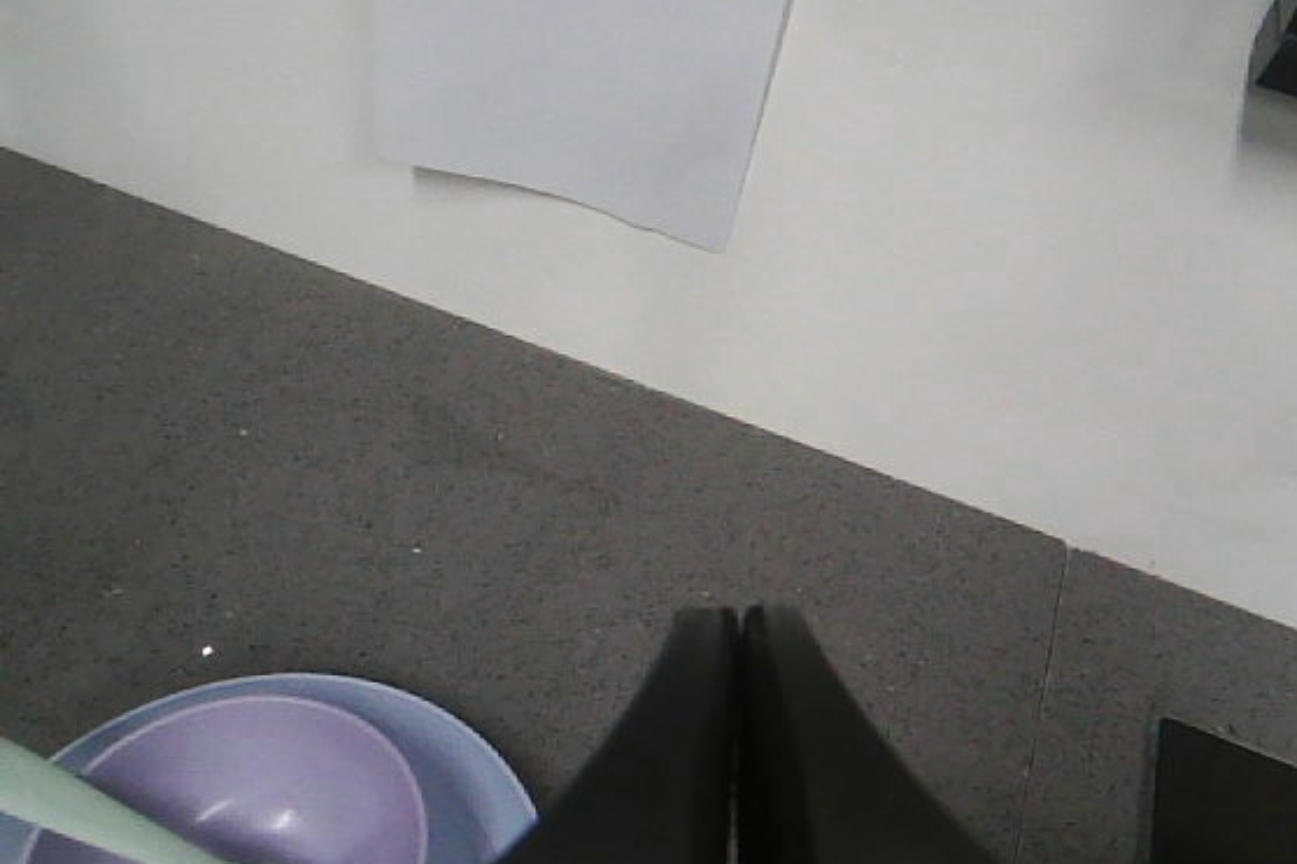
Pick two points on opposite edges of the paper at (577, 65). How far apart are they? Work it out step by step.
Physical span ≈ 21.6 cm
Edge pixels: (376, 65), (774, 65)
Span in pixels = 774 - 376 = 398 px
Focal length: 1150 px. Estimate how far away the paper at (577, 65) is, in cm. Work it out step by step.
Distance from the camera = focal length · physical span / span in pixels = 1150 · 21.6 / 398 = 62.4 cm
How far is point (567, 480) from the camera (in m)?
0.647
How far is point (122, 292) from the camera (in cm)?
70.3
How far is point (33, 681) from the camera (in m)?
0.503
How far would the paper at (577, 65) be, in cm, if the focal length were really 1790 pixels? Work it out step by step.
Distance from the camera = focal length · physical span / span in pixels = 1790 · 21.6 / 398 = 97.1 cm
